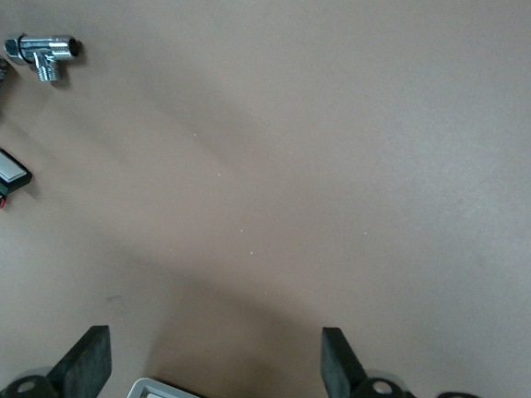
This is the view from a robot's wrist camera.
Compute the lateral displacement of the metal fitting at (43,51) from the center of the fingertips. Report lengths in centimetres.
Left 16 centimetres.
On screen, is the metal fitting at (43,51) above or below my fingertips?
Above.
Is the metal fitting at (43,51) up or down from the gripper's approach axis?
Up.
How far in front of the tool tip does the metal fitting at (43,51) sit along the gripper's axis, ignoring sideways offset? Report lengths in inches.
6 inches.
